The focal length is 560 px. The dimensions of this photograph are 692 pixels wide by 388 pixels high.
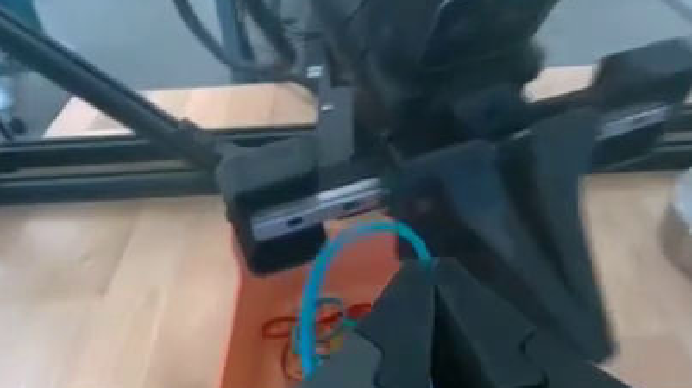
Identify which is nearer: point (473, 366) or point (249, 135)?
point (473, 366)

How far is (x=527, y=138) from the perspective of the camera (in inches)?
7.11

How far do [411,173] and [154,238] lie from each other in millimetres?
322

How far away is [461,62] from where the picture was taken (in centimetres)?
18.7

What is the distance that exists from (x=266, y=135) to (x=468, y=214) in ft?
1.156

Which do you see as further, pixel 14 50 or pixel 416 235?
pixel 14 50

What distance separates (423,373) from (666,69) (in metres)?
0.184

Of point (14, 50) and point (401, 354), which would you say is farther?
point (14, 50)

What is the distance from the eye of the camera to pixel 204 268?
41.7 cm

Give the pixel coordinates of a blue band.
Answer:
(335,287)

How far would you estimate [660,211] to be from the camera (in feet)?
1.401

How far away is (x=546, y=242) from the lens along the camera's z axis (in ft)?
0.568

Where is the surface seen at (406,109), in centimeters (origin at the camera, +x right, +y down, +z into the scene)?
(2.1, -2.8, 19.1)

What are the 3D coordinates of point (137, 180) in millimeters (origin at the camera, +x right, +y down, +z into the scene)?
(-175, -11, 483)

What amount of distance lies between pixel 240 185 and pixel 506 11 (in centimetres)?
9.5

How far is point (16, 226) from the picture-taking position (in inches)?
18.54

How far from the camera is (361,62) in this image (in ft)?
0.691

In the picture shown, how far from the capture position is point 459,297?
0.289 feet
